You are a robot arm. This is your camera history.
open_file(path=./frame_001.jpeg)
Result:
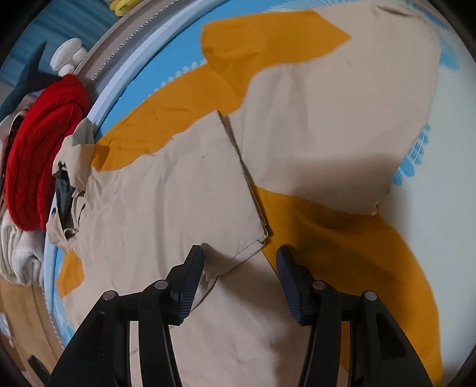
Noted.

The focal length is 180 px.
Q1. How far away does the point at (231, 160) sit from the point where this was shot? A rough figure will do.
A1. 14 cm

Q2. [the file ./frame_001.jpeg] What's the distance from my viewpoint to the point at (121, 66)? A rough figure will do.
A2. 33 cm

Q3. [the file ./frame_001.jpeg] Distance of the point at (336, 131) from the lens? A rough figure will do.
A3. 10 cm

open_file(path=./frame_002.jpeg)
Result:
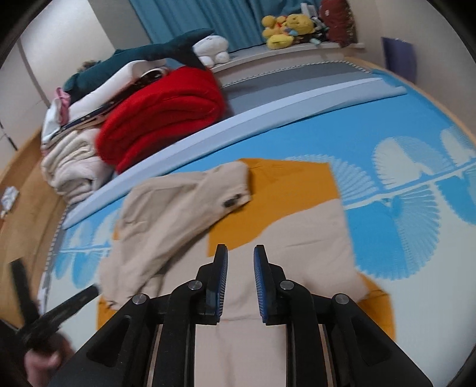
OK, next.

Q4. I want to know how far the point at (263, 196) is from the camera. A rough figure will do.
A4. 35 cm

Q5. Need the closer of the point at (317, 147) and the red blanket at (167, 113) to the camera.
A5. The point at (317, 147)

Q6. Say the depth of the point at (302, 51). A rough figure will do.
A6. 74 cm

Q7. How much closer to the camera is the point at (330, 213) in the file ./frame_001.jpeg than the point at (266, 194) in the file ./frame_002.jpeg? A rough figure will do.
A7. 25 cm

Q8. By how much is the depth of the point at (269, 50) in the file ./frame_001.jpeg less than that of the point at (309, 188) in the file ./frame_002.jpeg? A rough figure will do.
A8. 21 cm

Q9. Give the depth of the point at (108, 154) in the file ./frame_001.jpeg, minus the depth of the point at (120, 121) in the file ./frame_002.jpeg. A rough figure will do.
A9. -29 cm

